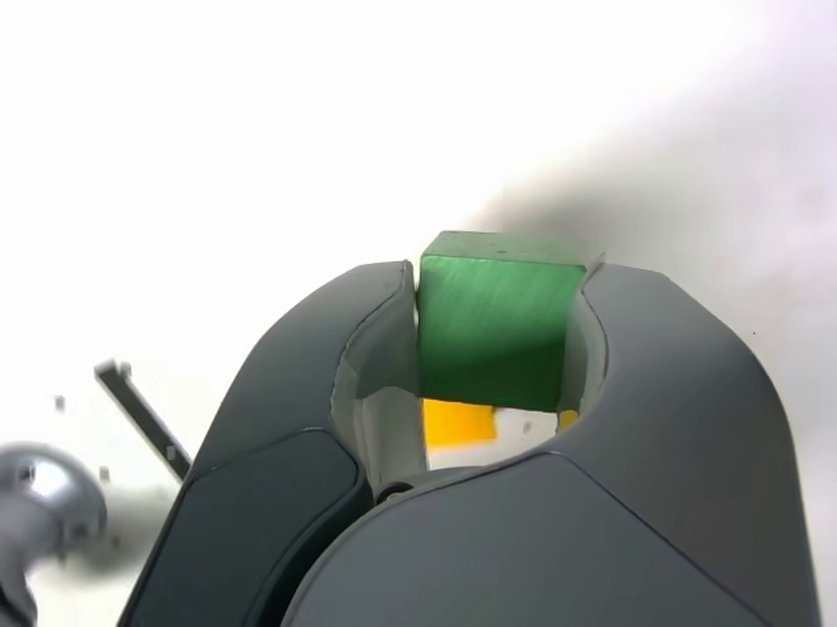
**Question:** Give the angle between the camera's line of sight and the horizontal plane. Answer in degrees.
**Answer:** approximately 68 deg

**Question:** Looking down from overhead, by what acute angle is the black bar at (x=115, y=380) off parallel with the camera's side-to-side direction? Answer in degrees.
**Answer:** approximately 63 deg

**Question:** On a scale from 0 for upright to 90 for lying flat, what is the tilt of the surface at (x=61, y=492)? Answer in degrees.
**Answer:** approximately 58 deg

